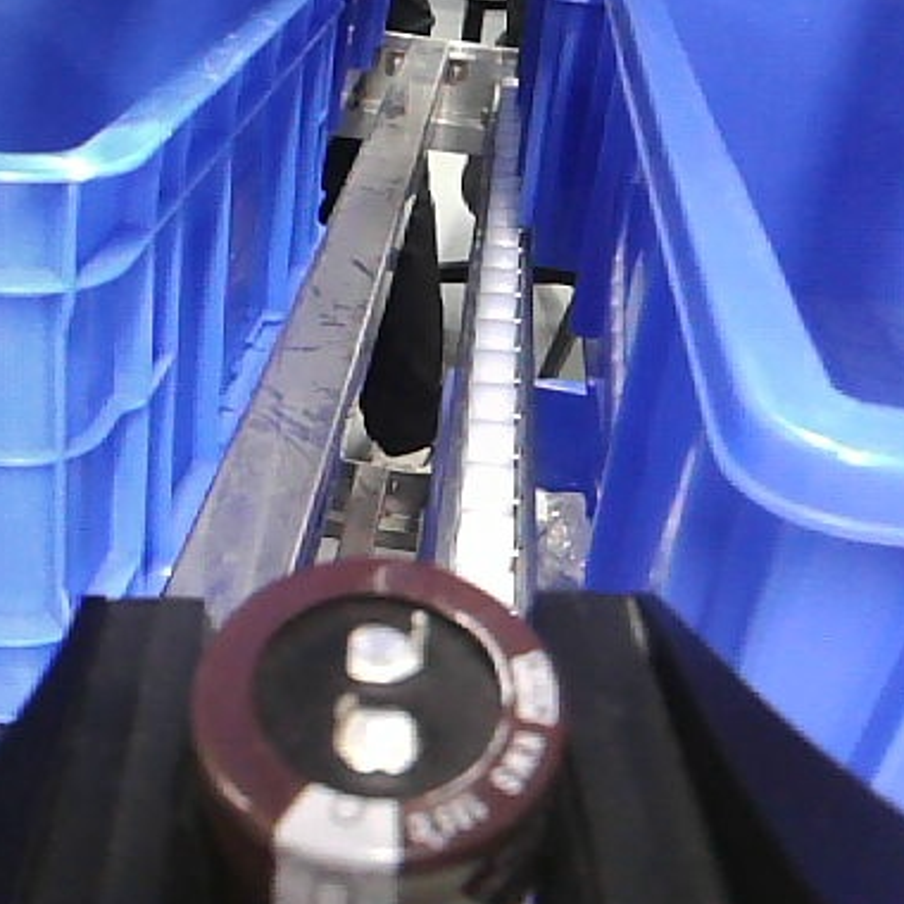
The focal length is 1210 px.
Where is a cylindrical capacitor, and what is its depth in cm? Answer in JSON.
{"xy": [379, 722], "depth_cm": 8.8}
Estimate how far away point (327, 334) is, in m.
0.542
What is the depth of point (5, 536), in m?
0.308
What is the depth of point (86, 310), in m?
0.286
